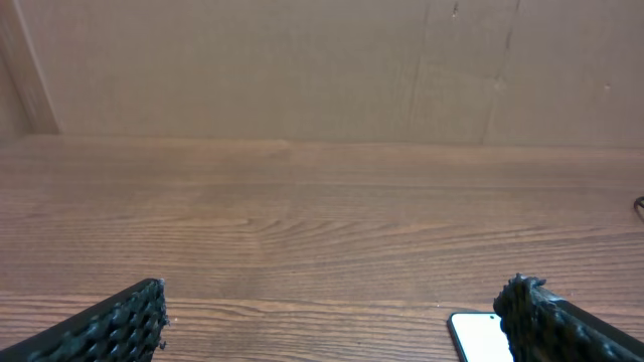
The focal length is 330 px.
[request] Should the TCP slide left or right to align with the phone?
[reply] right
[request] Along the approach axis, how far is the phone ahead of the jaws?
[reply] roughly 109 mm
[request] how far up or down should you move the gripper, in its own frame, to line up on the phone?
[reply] down 156 mm
